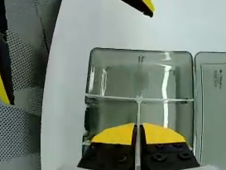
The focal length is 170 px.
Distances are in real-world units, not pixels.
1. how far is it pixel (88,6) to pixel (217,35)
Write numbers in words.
twenty-one centimetres
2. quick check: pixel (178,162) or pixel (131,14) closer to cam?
pixel (178,162)
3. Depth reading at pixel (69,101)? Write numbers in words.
twenty-four centimetres
